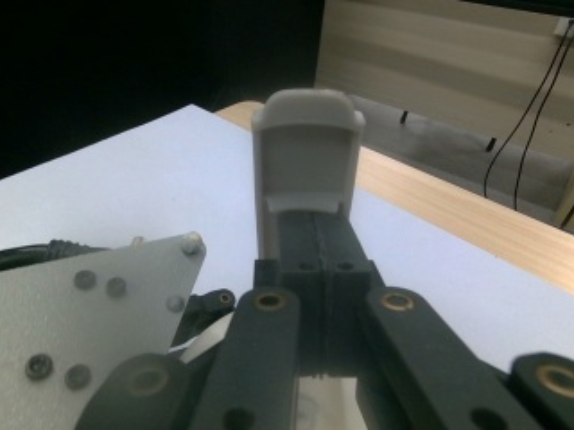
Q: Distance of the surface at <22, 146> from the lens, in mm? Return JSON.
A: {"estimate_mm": 635}
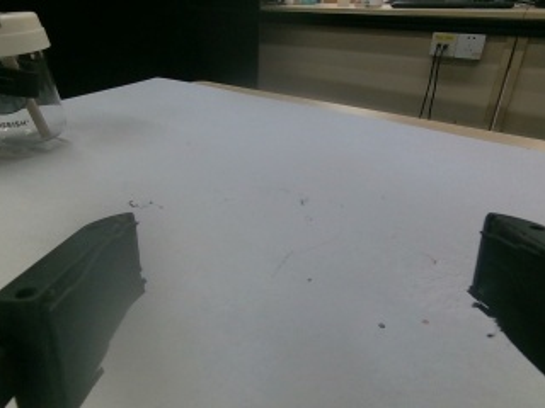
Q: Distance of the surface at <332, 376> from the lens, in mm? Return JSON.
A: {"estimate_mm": 157}
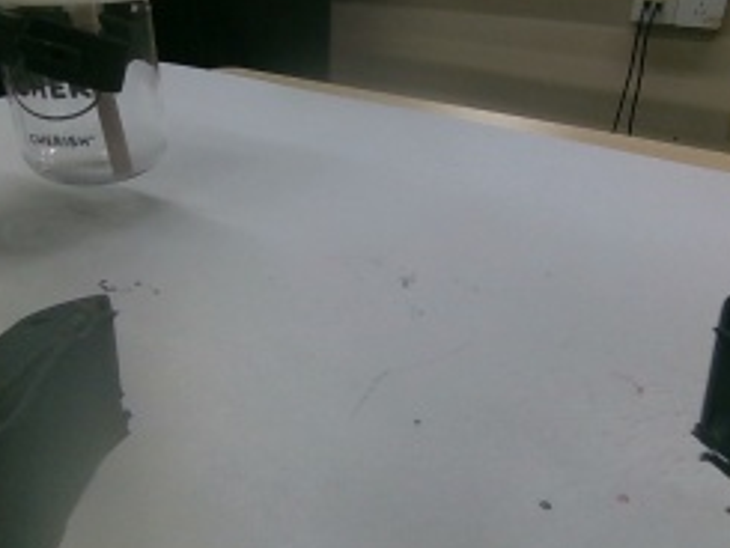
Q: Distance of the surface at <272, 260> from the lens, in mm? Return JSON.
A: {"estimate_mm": 298}
